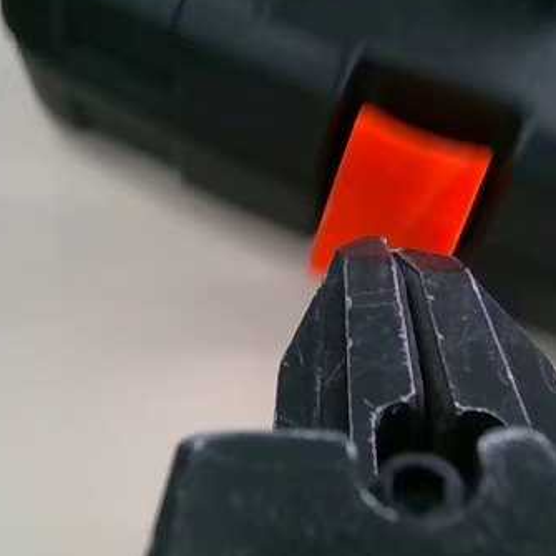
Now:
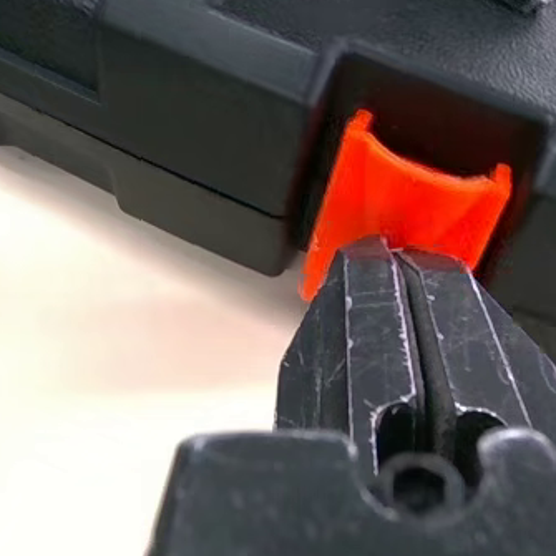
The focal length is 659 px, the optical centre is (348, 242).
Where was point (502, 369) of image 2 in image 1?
on the gripper
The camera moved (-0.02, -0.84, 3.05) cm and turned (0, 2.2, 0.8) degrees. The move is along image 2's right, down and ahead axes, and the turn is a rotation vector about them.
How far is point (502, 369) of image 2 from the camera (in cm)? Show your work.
Same point in image 1: it moves with the camera, so can't triangulate
Depth ~ 6.5 cm
